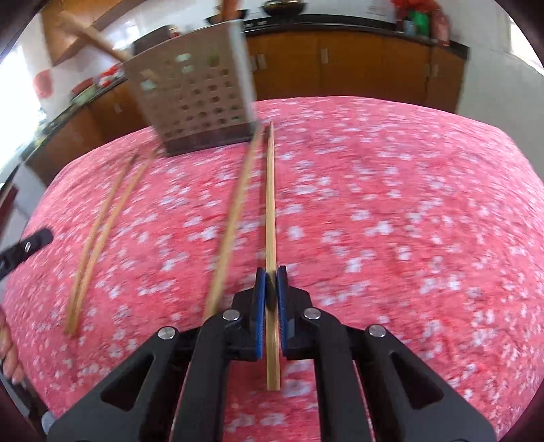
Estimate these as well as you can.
Camera-to-spot at pixel column 244, row 176 range? Answer in a sentence.
The camera sees the spot at pixel column 244, row 176 at a depth of 192 millimetres.
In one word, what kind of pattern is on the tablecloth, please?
Floral
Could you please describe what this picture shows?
A black two-fingered gripper is closed around a thin wooden stick above a red and white floral tablecloth, with more sticks lying nearby and a perforated container standing towards the back.
I'd like to know which is nearer the camera: the spot at pixel column 118, row 159 or the chopstick near column 270, row 197. Answer in a sentence.
Checking the spot at pixel column 118, row 159 against the chopstick near column 270, row 197, the one with less depth is the chopstick near column 270, row 197.
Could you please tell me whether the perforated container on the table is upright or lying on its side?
The perforated container is standing upright.
Distance from camera: which is greater, the spot at pixel column 430, row 110 or the spot at pixel column 163, row 258? Answer in a sentence.
In terms of distance to the camera, between the spot at pixel column 430, row 110 and the spot at pixel column 163, row 258 the larger belongs to the spot at pixel column 430, row 110.
